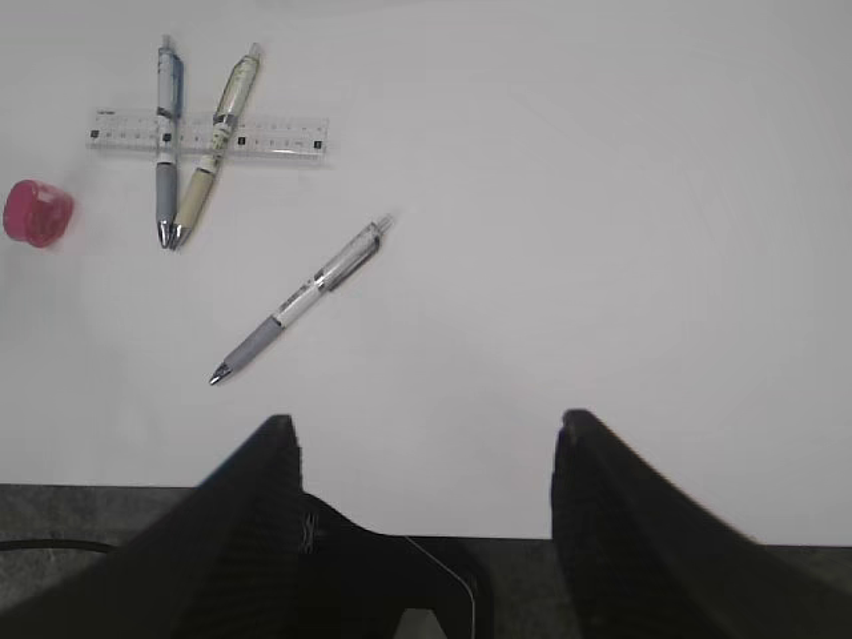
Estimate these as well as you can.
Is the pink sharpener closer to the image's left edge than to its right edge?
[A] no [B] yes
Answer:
B
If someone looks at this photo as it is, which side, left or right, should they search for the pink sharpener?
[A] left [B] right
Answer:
A
